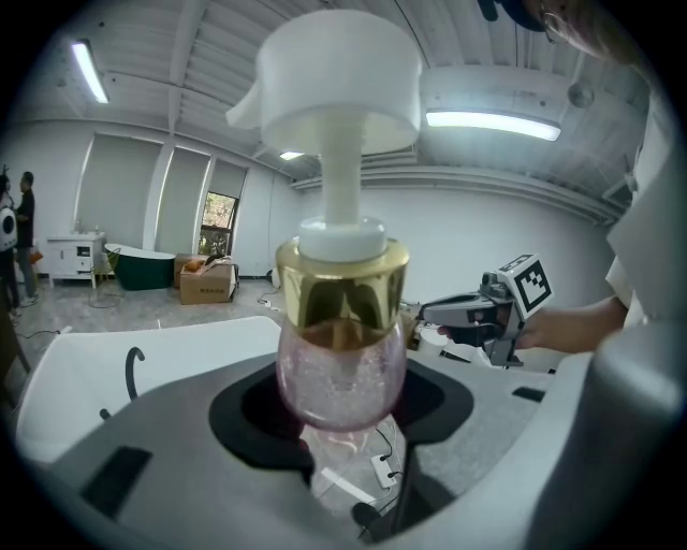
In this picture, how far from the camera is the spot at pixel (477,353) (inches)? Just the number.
69.2
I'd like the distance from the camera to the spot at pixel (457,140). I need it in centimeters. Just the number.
155.6
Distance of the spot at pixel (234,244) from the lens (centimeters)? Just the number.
351.4
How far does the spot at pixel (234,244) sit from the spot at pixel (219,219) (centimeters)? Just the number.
70.4
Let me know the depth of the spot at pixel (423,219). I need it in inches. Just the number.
99.8
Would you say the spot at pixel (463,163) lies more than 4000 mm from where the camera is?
Nope.
